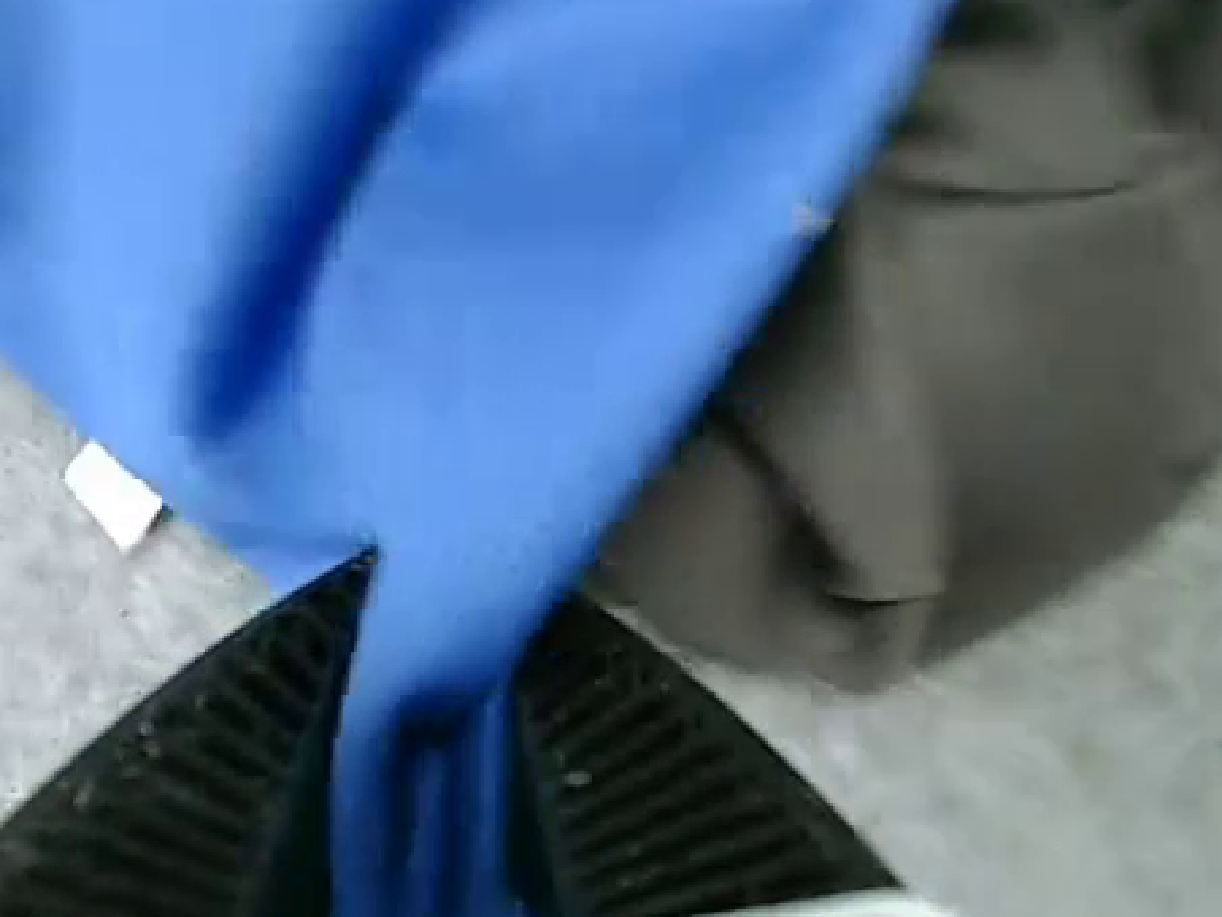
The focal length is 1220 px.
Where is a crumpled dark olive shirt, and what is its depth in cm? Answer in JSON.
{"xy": [998, 363], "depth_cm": 14.3}
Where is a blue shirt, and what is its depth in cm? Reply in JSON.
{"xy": [374, 96], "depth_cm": 13.4}
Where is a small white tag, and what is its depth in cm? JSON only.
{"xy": [112, 493], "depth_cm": 16.3}
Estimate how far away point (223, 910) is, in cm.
8.2
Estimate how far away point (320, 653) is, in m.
0.110
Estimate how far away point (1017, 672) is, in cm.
16.4
